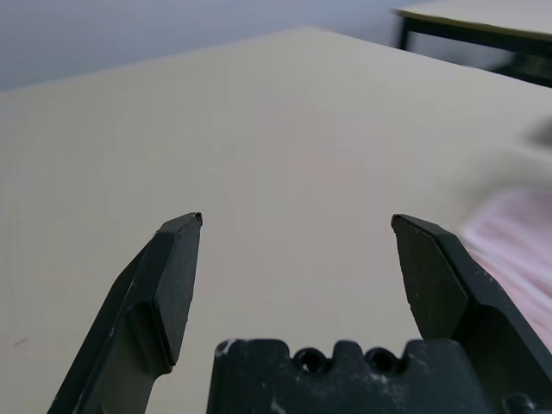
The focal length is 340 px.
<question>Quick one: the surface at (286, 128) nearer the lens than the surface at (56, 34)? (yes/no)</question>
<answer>yes</answer>
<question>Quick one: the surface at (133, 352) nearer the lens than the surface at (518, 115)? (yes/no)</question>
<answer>yes</answer>
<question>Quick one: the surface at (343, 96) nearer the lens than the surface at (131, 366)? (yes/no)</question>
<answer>no</answer>
